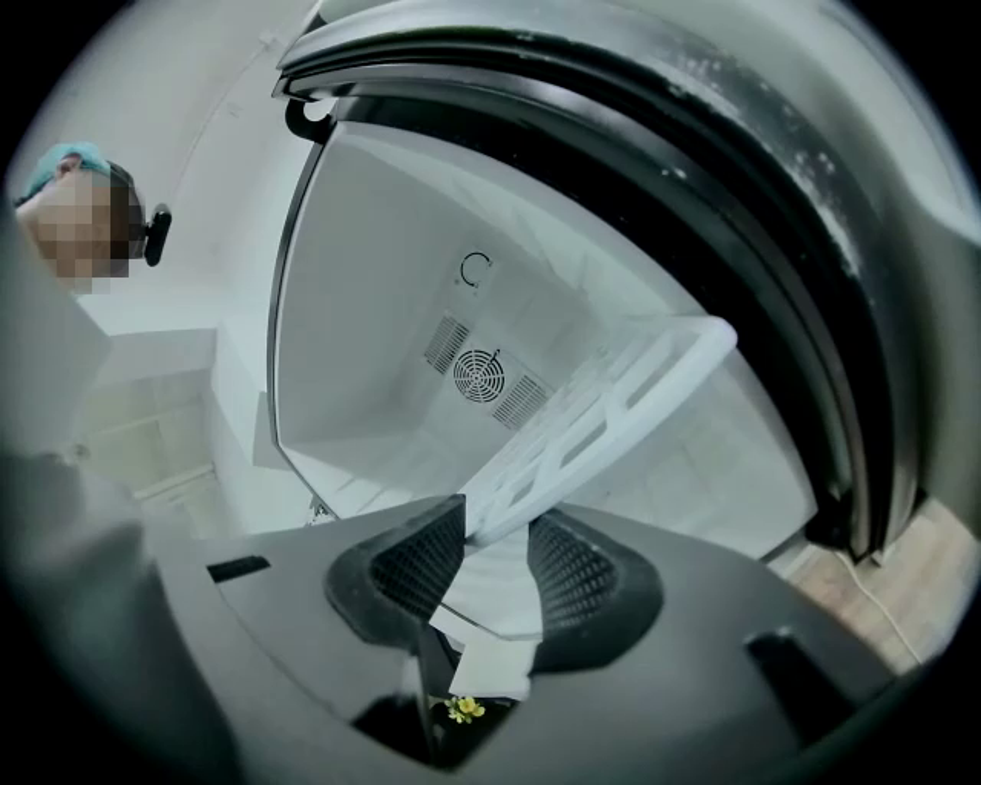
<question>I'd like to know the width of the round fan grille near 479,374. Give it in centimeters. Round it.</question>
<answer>8 cm</answer>
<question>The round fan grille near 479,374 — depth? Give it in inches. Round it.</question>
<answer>13 in</answer>
